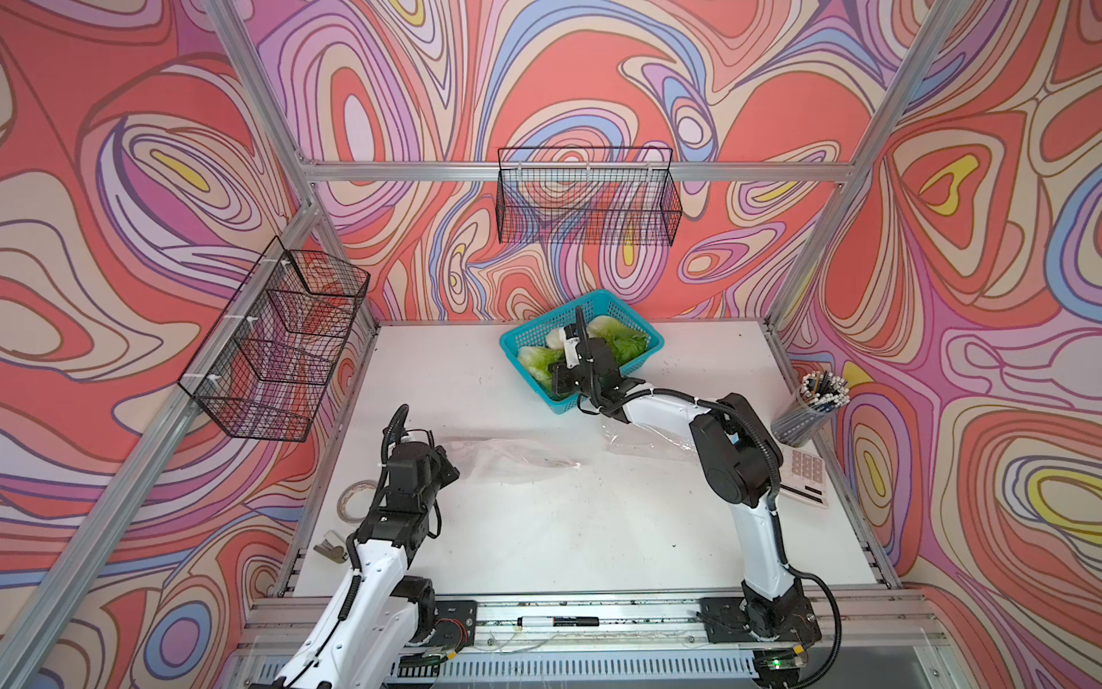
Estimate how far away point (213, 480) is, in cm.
69.6
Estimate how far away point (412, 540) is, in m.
0.591
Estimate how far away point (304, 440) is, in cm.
70.0
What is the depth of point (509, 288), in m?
1.176
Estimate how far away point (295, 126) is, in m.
0.848
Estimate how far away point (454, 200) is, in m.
0.981
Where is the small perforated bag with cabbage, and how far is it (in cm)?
(508, 460), 75.6 cm
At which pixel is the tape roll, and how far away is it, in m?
(352, 486), 0.887 m
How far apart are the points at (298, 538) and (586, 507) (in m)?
0.615
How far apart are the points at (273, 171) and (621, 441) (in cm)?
90.7
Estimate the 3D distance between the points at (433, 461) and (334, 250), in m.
0.634
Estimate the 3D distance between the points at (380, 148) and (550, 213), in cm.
39.3
